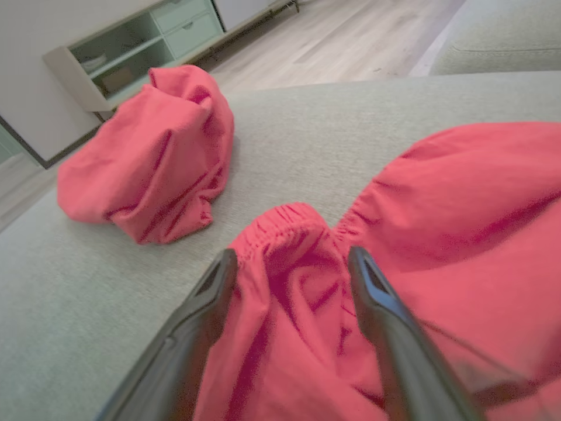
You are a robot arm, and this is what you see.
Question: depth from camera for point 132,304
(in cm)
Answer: 18.0 centimeters.

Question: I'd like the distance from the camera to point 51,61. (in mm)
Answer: Roughly 1604 millimeters.

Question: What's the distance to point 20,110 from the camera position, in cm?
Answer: About 159.7 centimeters from the camera.

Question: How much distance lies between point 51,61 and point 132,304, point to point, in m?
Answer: Best guess: 2.017 meters.

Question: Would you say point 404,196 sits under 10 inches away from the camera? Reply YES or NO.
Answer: YES

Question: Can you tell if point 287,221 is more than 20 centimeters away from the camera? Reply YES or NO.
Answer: NO

